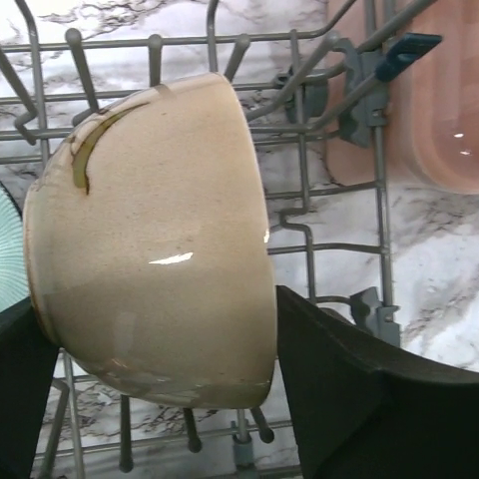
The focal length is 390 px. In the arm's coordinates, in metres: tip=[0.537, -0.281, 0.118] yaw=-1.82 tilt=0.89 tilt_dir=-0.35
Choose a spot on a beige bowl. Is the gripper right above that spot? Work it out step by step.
Beige bowl: at (150, 273)
Spot straight below the gripper: (168, 293)
Offset right in the image ≈ -0.008 m
Offset up in the image ≈ 0.011 m
Image right, in the arm's axes = (cos(yaw), sin(yaw)) = (cos(-1.82), sin(-1.82)) = (-0.247, -0.969)
Image up, in the arm's axes = (-sin(yaw), cos(yaw)) = (0.969, -0.247)
Move = offset right × image right + offset up × image up = -0.008 × (-0.247, -0.969) + 0.011 × (0.969, -0.247) = (0.013, 0.005) m
Target = tip + move = (0.537, -0.281) + (0.013, 0.005) = (0.550, -0.276) m
Distance to move = √(0.013² + 0.005²) = 0.014 m
Lined up (within 0.02 m)? 0.014 < 0.02, so yes
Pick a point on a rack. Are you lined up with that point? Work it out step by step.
Rack: at (298, 89)
Spot straight below the gripper: (168, 293)
Offset right in the image ≈ 0.071 m
Offset up in the image ≈ 0.101 m
Image right, in the arm's axes = (cos(yaw), sin(yaw)) = (cos(-1.82), sin(-1.82)) = (-0.247, -0.969)
Image up, in the arm's axes = (-sin(yaw), cos(yaw)) = (0.969, -0.247)
Move = offset right × image right + offset up × image up = 0.071 × (-0.247, -0.969) + 0.101 × (0.969, -0.247) = (0.080, -0.094) m
Target = tip + move = (0.537, -0.281) + (0.080, -0.094) = (0.617, -0.375) m
Distance to move = √(0.080² + (-0.094)²) = 0.123 m
Lined up (within 0.02 m)? 0.123 ≥ 0.02, so no
